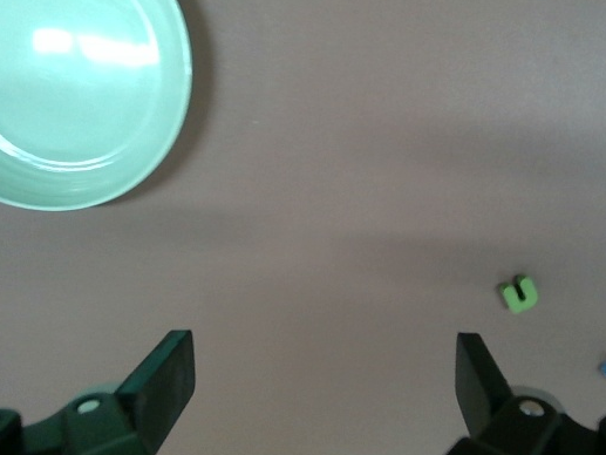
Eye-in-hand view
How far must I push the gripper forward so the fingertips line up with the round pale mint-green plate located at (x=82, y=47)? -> Approximately 15.7 cm.
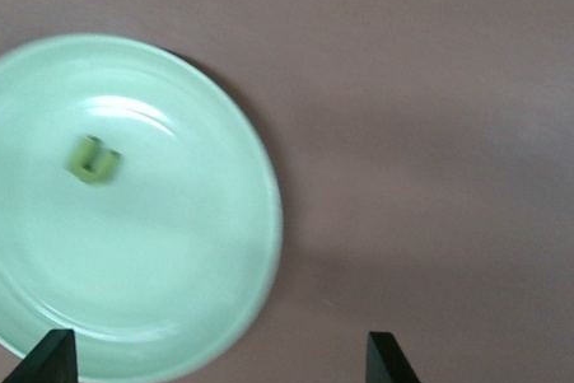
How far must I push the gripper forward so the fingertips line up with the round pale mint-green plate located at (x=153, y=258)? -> Approximately 13.2 cm.
